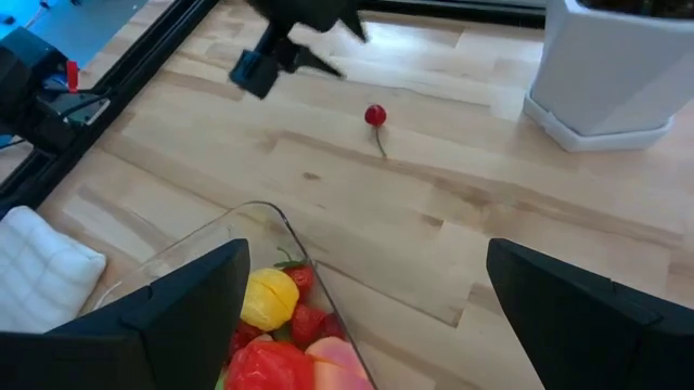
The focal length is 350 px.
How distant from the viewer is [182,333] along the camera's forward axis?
69mm

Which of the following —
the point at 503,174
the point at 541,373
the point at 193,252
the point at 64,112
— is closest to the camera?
the point at 541,373

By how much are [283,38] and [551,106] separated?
254mm

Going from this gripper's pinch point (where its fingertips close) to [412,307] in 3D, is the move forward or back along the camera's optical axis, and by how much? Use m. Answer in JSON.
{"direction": "forward", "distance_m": 0.200}

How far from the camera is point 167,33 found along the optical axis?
0.604 m

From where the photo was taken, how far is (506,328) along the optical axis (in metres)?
0.282

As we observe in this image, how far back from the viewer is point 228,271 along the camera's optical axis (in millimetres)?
88

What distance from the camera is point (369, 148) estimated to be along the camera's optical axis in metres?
0.400

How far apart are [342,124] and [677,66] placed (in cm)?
29.7

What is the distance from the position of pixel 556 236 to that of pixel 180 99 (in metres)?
0.523

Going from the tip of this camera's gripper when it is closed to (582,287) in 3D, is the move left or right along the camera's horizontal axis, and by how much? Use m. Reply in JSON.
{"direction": "right", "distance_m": 0.039}

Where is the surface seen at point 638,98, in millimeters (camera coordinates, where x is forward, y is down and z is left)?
(261, -71, -219)

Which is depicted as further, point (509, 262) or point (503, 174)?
point (503, 174)

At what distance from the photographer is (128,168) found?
490mm

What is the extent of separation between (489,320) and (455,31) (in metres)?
0.353

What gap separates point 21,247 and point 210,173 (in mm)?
233

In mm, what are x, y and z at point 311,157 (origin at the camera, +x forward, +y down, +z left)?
(415, -41, 40)

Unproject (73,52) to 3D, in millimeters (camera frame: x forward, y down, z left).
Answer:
(2549, -1023, 1987)

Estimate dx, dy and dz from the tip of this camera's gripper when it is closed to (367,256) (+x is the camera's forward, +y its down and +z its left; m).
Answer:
(0.232, 0.043, -0.010)

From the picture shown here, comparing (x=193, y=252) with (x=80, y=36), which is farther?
(x=80, y=36)

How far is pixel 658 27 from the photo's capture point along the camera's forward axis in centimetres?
21.4

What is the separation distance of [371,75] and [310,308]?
0.298 m

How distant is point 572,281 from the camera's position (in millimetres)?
76

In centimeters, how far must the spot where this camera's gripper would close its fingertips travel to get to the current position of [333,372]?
18.2

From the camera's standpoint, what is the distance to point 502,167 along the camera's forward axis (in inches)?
13.75

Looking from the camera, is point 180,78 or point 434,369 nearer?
point 434,369

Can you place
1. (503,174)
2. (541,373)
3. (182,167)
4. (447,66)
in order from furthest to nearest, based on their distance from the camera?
(182,167) → (447,66) → (503,174) → (541,373)
